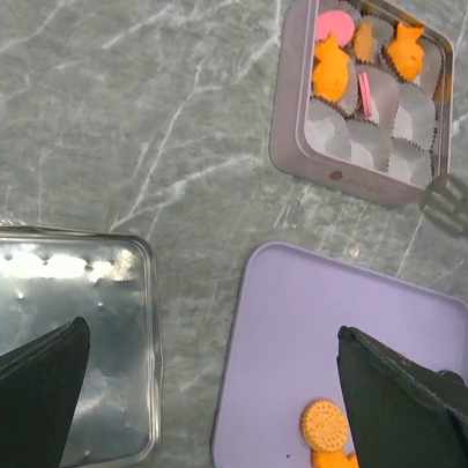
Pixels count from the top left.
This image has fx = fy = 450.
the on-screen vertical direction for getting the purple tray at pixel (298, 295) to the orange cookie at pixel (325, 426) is down
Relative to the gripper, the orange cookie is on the right.
